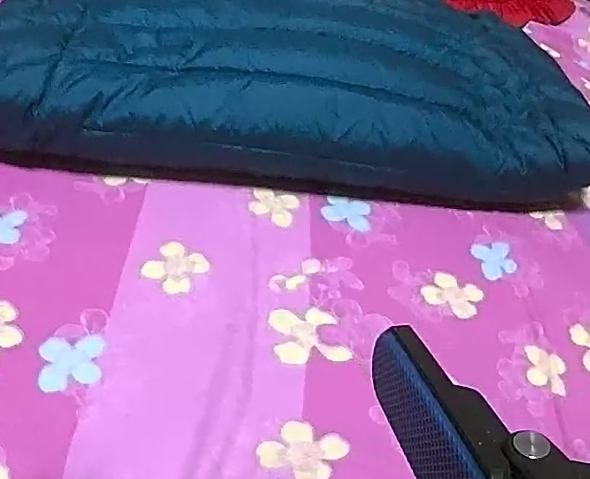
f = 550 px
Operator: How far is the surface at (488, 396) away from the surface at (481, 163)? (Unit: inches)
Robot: approximately 6.8 inches
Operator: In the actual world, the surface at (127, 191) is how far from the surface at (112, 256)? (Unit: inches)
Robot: approximately 2.4 inches
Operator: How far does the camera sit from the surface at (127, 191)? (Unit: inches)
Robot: approximately 14.4 inches
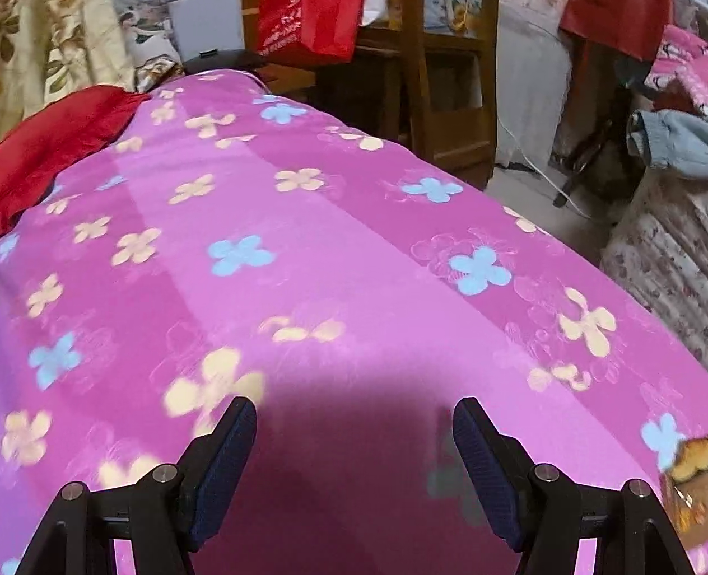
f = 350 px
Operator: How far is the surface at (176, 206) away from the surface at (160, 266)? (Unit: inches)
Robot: approximately 2.7 inches
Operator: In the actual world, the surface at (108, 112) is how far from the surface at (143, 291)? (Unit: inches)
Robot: approximately 15.0 inches
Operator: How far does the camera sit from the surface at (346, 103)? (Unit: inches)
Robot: approximately 34.0 inches
